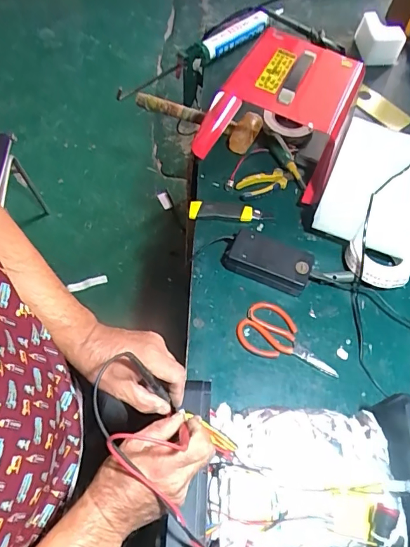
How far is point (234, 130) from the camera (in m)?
0.90
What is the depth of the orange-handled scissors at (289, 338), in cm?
76.1
